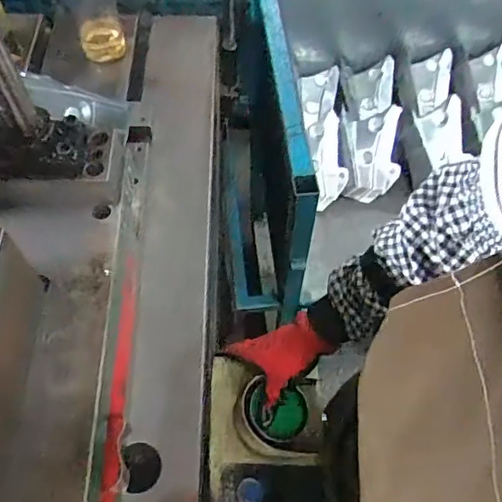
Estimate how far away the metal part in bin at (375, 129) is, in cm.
131.6
